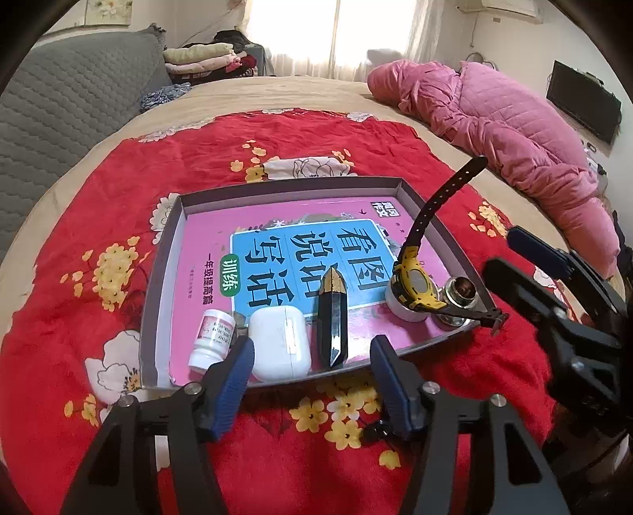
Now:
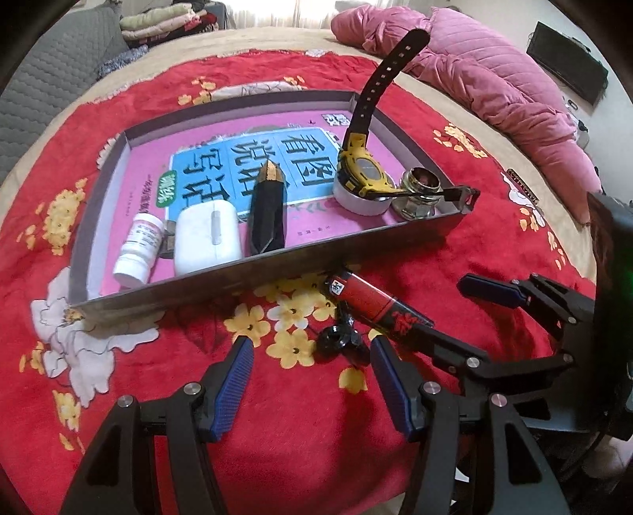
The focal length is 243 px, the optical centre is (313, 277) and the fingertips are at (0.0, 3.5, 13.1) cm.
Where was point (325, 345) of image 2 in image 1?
[371, 434]
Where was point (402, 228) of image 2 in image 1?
[443, 342]
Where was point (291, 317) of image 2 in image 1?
[346, 410]
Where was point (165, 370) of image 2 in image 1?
[235, 449]
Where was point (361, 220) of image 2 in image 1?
[408, 326]
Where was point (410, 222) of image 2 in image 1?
[450, 335]
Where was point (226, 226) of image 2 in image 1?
[299, 336]
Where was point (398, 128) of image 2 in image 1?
[444, 230]
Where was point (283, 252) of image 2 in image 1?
[349, 370]
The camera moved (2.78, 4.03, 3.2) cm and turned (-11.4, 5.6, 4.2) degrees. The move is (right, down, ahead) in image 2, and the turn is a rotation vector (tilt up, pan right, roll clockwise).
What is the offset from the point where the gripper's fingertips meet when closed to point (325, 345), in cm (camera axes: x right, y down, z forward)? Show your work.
Match in image 1: (371, 434)
Lens distortion: too large to triangulate
Estimated depth ≈ 13.7 cm
Right of the camera = (x − centre x) × depth / focal length = (325 − 313) × 13.7 / 243 = 0.7 cm
Down from the camera = (y − centre y) × depth / focal length = (345 − 277) × 13.7 / 243 = 3.8 cm
From the fingertips = (right, down, depth) − fingertips = (0.7, 3.8, 13.7) − (0.0, 3.5, 13.1) = (0.7, 0.3, 0.6) cm
Would the fingertips close on that exact spot? yes
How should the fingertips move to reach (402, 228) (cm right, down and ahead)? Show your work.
Match in image 1: (443, 342)
Lens distortion: too large to triangulate
Estimated depth ≈ 14.9 cm
Right of the camera ≈ 5.8 cm
Down from the camera ≈ -3.2 cm
From the fingertips = (right, down, depth) − fingertips = (5.8, -3.2, 14.9) − (0.0, 3.5, 13.1) = (5.8, -6.7, 1.8) cm
Would the fingertips close on that exact spot? no
